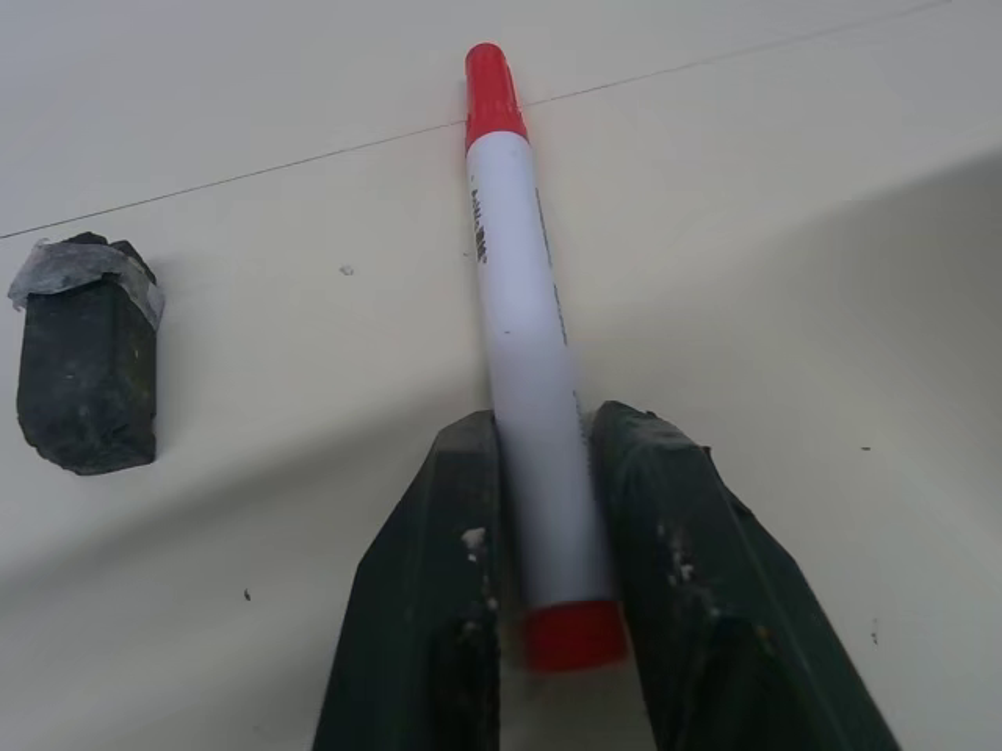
Question: Kindly provide the distance between the red marker and the small black stub. Round it. Answer in a sentence.
Answer: The straight-line distance between the red marker and the small black stub is 7 cm.

Question: How far does the camera sit from the small black stub? Round it. Answer in a sentence.
Answer: Looking through the camera, the small black stub is about 9 cm away.

Question: Give the depth of the red marker relative to the camera. Round it. Answer in a sentence.
Answer: In this image, the depth of the red marker is roughly 10 cm.

